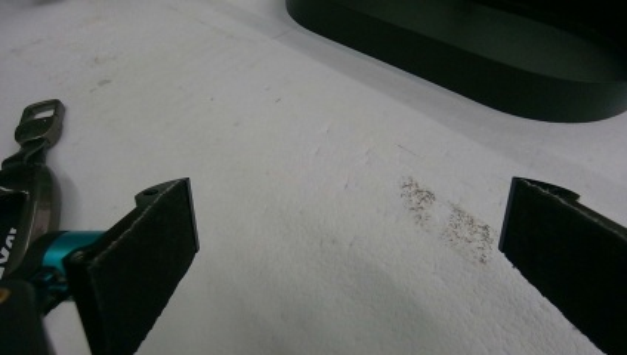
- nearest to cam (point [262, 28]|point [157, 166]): Point [157, 166].
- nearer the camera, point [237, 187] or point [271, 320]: Point [271, 320].
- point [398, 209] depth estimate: 0.160 metres.
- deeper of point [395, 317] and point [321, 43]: Point [321, 43].
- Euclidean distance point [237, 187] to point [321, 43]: 0.149 metres.
